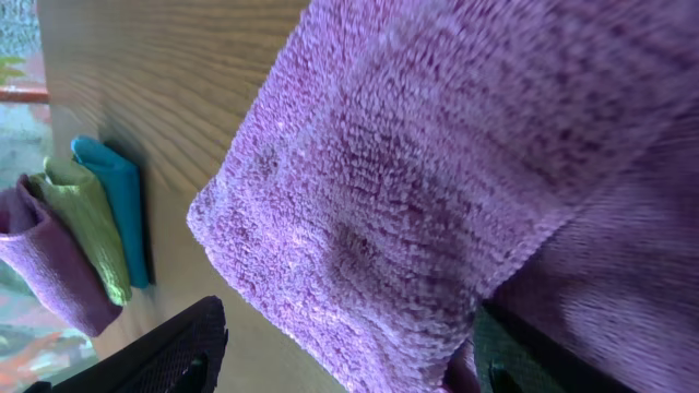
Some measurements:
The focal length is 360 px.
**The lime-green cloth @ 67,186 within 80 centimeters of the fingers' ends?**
Yes

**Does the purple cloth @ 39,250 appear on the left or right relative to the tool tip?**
It's left for the purple cloth @ 39,250.

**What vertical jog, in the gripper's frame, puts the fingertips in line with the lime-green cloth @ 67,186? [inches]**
It's 1.9 inches down in the gripper's frame.

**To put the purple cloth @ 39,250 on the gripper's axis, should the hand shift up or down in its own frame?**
Go down.

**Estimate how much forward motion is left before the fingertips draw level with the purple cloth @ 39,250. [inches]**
I'd say 5.9 inches.

